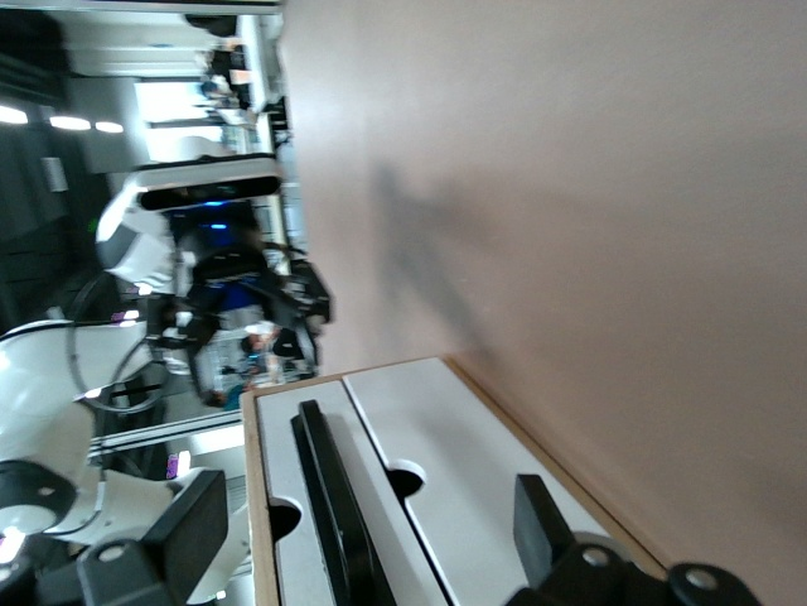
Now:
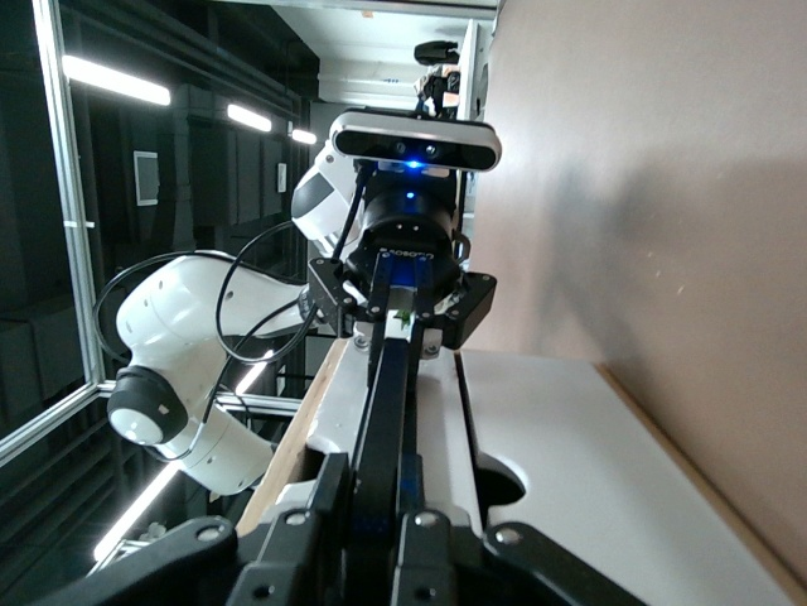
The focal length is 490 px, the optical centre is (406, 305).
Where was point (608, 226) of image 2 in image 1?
[426, 230]
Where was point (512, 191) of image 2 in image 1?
[335, 183]
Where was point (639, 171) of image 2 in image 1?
[440, 192]
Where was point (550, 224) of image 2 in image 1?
[378, 220]
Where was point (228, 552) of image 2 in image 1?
on the gripper
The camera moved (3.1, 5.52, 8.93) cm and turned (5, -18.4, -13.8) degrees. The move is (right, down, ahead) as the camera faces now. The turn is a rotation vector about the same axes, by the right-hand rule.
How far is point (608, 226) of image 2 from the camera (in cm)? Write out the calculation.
Match in image 1: (426, 230)
Lens distortion: small
Without the rotation = (426, 230) rotated by (-5, 18.4, 13.8) degrees = (603, 297)
Parallax in y = 297 − 226 = 71 px
Pixels from centre = 297 − 305 = -8 px
Depth = (focal length × move down − pixels from centre × move ahead) ÷ parallax = (490 × 5.52 − (-8) × 8.93) ÷ 71 = (2704.8 − (-71.44)) ÷ 71 = 2776.24 ÷ 71 = 39.1 cm
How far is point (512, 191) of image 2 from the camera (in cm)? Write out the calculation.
Match in image 1: (335, 183)
Lens distortion: small
Without the rotation = (335, 183) rotated by (-5, 18.4, 13.8) degrees = (518, 232)
Parallax in y = 232 − 191 = 41 px
Pixels from centre = 232 − 305 = -73 px
Depth = (focal length × move down − pixels from centre × move ahead) ÷ parallax = (490 × 5.52 − (-73) × 8.93) ÷ 41 = (2704.8 − (-651.89)) ÷ 41 = 3356.69 ÷ 41 = 81.9 cm
